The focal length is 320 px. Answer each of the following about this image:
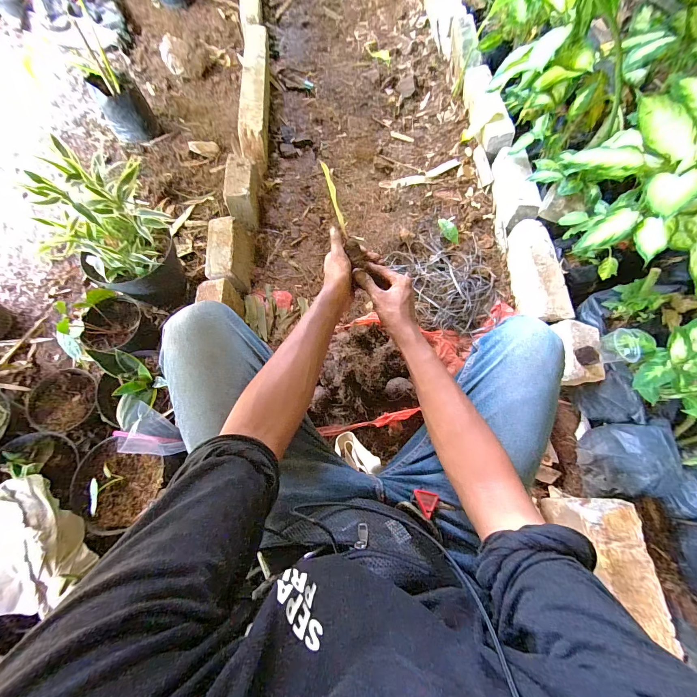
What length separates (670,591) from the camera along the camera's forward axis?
28.00 inches

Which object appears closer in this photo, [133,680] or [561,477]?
[133,680]

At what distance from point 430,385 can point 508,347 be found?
0.440ft

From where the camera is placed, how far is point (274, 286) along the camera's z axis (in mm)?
937

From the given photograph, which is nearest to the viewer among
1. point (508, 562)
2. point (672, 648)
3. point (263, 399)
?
point (508, 562)

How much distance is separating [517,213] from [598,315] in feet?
1.210

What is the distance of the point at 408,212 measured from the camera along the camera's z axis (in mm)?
1087

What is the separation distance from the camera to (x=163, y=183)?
42.71 inches

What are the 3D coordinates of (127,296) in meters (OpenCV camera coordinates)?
(-0.583, -0.137, 0.846)

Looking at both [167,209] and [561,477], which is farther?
[167,209]

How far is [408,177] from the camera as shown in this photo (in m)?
1.138

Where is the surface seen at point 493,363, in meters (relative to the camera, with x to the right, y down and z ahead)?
(0.222, 0.023, 0.490)

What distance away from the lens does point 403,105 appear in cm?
128.0

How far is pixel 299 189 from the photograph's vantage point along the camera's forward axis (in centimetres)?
109.9

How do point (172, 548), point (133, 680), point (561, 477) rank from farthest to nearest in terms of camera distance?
1. point (561, 477)
2. point (172, 548)
3. point (133, 680)

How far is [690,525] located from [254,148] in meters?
1.510

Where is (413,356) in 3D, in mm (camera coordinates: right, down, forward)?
(99, 13, 484)

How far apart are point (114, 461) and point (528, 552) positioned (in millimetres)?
761

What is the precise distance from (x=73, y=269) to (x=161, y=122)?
669mm

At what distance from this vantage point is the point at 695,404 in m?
0.628

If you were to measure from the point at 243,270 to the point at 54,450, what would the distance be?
1.906 ft

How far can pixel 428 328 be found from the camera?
92.2 centimetres

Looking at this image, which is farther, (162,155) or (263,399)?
(162,155)
